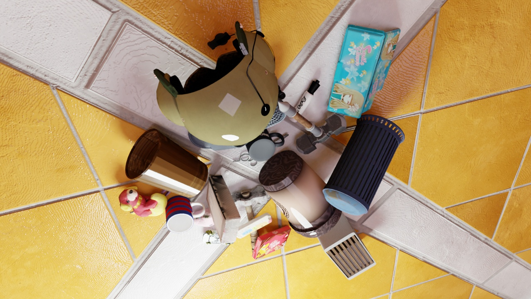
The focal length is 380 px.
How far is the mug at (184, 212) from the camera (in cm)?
107.8
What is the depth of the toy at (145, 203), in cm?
103.7
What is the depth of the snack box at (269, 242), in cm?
125.1
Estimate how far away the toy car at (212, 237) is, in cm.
119.9
